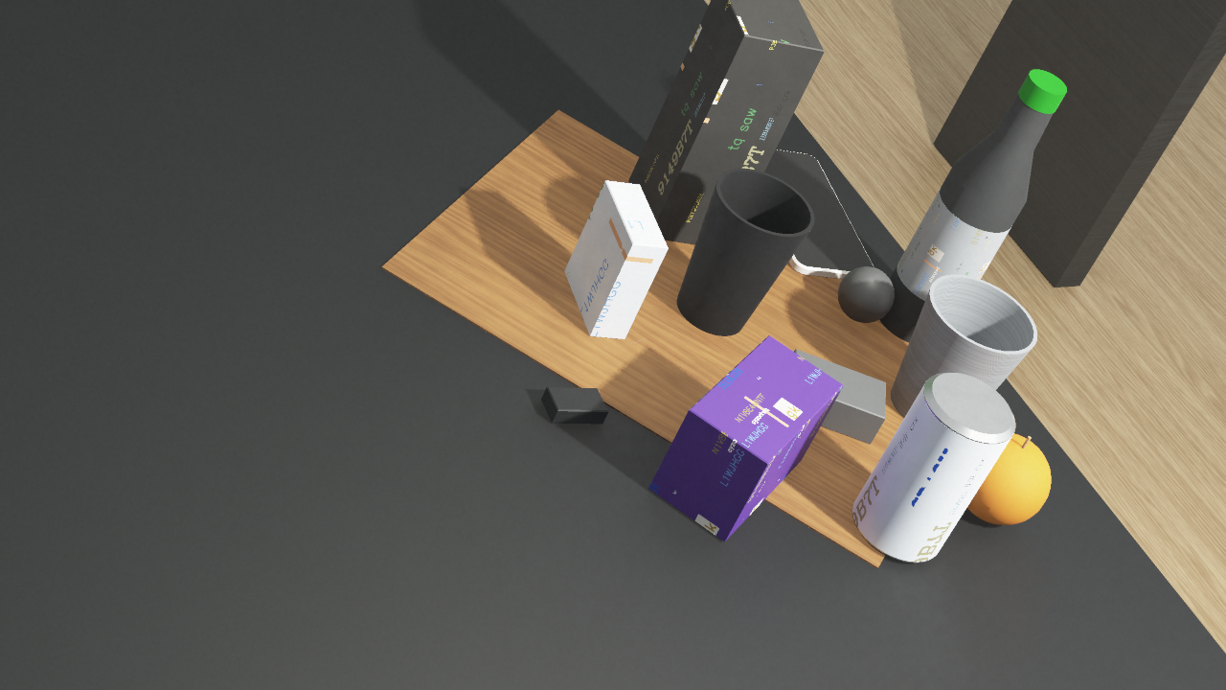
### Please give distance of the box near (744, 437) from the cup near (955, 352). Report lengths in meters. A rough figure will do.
0.2 m

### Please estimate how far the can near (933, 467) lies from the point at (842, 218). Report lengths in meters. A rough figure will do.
0.4 m

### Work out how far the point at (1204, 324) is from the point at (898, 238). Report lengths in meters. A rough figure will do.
0.5 m

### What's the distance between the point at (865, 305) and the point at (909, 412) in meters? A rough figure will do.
0.2 m

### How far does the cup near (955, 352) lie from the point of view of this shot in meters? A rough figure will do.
1.6 m

